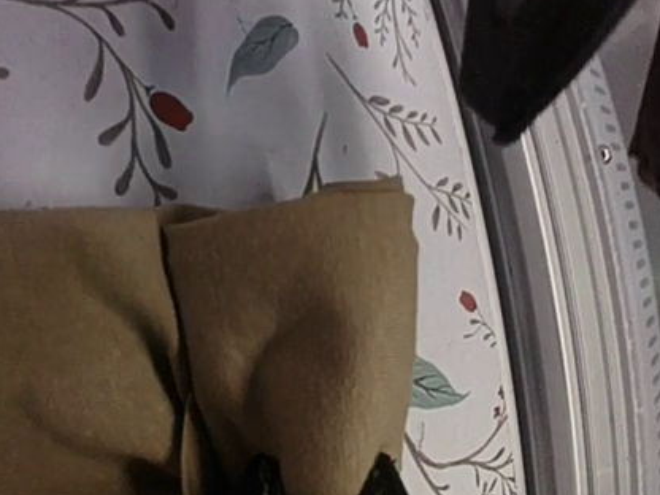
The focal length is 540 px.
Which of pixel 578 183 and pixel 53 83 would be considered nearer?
pixel 53 83

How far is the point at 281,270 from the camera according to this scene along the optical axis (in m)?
0.09

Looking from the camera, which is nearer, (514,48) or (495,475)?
(514,48)

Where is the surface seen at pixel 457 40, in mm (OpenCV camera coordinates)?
(49, -78, 191)

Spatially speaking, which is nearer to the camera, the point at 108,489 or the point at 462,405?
the point at 108,489

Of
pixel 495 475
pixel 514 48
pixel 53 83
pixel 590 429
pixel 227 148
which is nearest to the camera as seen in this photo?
pixel 514 48

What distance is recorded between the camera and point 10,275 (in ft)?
0.23

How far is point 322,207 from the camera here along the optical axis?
0.09 metres

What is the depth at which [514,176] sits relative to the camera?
207 mm

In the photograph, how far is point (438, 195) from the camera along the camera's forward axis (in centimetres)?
16.2

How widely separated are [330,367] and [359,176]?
0.233 feet

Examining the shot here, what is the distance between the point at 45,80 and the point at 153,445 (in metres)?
0.07

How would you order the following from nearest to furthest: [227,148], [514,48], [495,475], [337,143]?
[514,48], [227,148], [337,143], [495,475]

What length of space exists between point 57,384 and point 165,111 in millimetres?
62

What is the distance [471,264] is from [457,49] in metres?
0.08

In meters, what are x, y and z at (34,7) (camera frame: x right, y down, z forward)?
(-0.061, -0.049, 0.092)

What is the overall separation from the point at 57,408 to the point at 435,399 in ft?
0.34

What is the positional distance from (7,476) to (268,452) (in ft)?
0.14

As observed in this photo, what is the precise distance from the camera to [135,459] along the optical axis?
8.3 centimetres

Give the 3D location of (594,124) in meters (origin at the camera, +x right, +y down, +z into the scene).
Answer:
(0.138, -0.062, 0.253)

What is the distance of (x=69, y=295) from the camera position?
0.08 metres

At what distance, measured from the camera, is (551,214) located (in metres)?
0.21

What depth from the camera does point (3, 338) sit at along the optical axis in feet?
0.23
